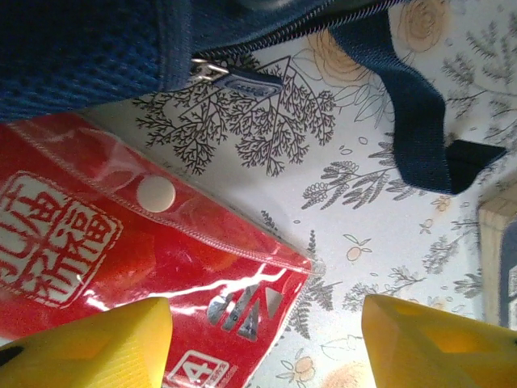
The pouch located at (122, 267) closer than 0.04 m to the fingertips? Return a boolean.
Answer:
False
